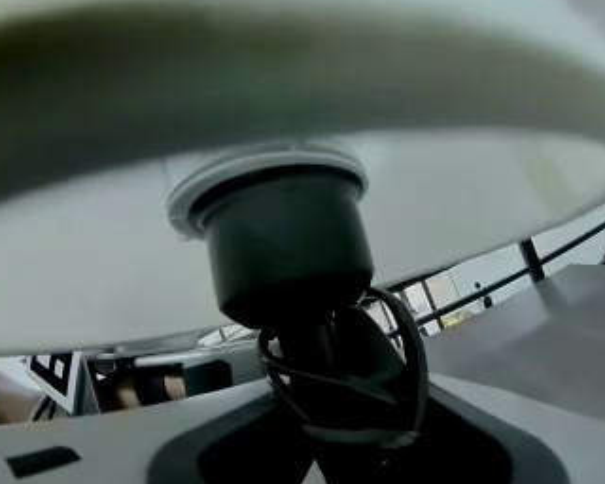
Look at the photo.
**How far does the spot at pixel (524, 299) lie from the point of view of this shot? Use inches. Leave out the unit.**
33.9

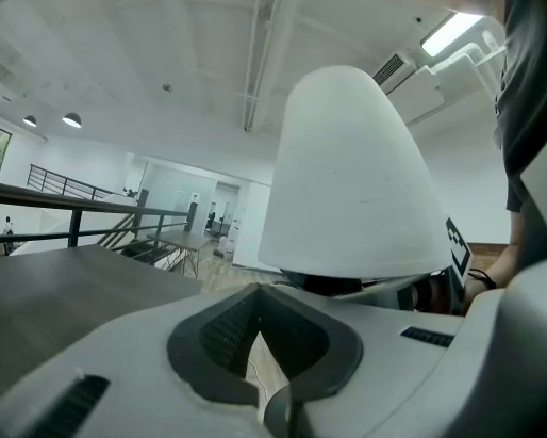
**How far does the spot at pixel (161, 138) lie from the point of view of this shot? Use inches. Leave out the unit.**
127.1

